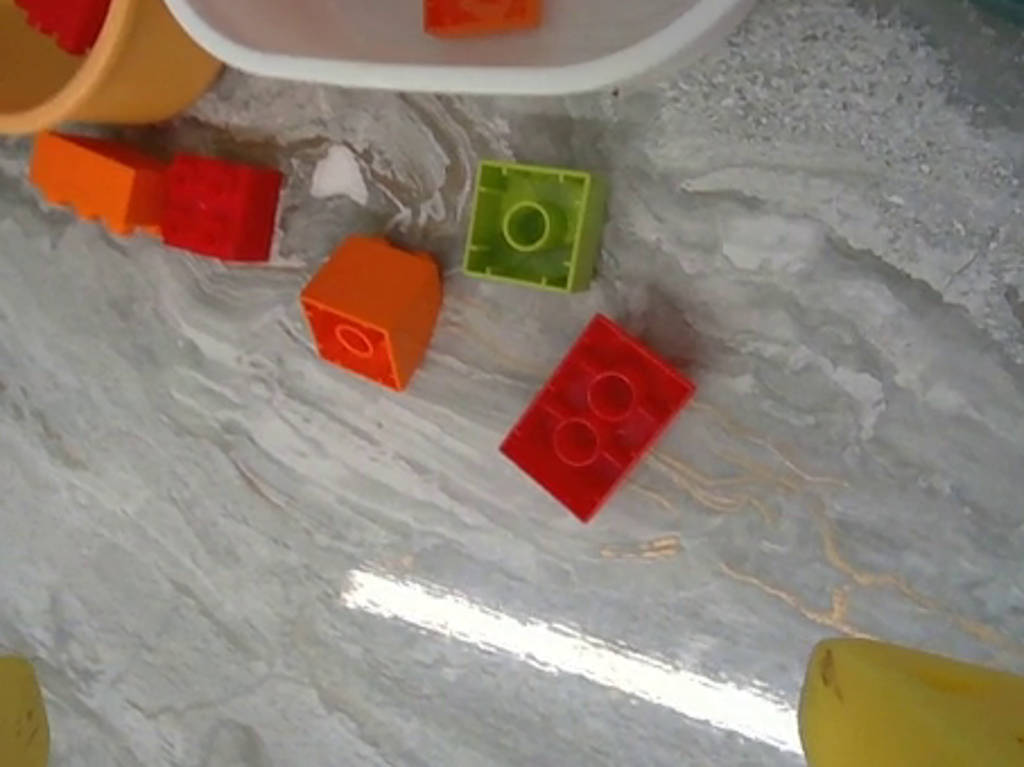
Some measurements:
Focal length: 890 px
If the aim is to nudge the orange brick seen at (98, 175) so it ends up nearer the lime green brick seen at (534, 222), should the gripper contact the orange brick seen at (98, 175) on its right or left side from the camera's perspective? Left
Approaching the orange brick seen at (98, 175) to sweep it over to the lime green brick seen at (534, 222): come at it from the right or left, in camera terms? Left
